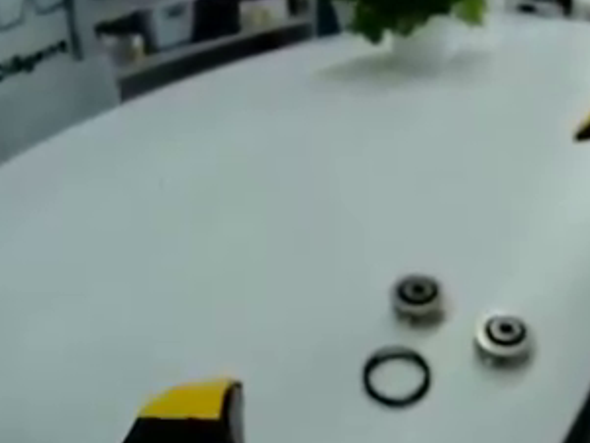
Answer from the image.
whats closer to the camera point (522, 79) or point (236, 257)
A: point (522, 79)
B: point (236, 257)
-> B: point (236, 257)
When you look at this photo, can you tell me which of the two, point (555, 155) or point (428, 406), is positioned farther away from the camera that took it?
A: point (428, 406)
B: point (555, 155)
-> B: point (555, 155)
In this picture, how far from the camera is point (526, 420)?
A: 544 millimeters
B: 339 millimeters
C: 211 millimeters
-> C: 211 millimeters
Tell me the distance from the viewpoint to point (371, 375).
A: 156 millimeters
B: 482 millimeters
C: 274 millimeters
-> C: 274 millimeters
